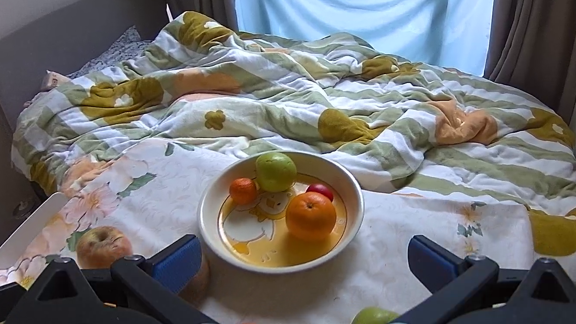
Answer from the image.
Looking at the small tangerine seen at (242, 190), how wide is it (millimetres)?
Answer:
roughly 36 mm
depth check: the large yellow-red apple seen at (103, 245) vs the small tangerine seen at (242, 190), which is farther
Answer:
the small tangerine
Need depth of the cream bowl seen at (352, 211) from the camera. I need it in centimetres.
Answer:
roughly 38.1 cm
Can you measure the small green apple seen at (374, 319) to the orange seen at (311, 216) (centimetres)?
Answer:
roughly 13.2 cm
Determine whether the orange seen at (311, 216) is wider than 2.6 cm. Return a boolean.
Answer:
true
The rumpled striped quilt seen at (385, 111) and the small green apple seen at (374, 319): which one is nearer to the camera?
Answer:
the small green apple
